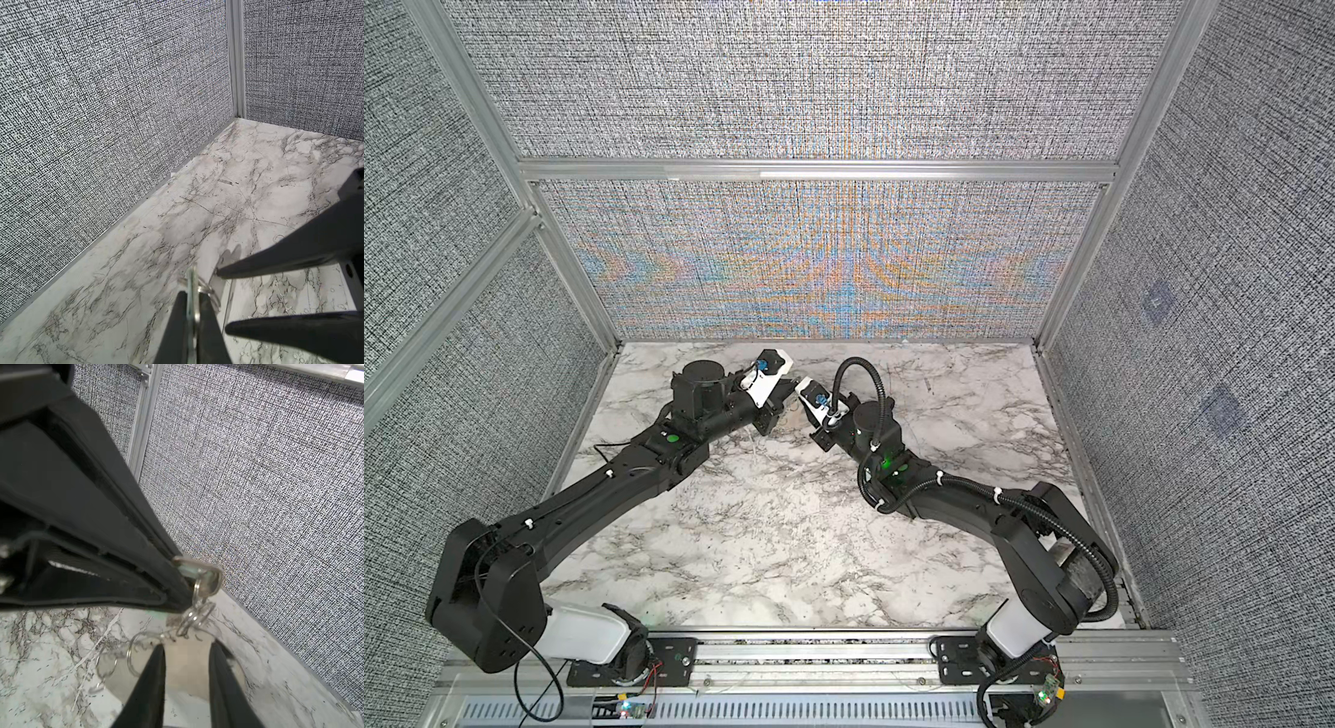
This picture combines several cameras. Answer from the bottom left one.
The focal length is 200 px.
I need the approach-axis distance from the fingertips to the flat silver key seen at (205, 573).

About 8 mm

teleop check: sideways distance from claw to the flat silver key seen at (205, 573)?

Right 8 mm

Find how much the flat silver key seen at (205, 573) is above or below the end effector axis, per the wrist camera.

Up 37 mm

